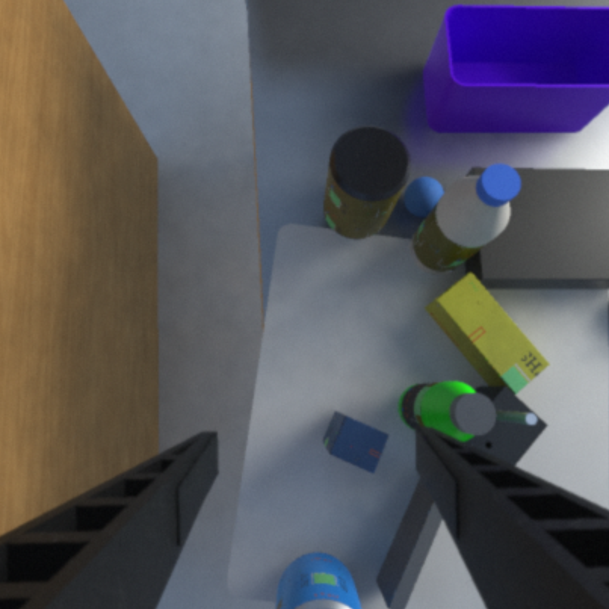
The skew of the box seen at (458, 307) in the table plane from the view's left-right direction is 52°.
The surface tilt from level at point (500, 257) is 0°.
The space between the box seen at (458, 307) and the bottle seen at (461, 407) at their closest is 46 mm.
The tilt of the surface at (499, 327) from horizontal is 0°.
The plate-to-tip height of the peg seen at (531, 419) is 57 mm.
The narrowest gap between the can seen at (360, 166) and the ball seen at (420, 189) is 14 mm.
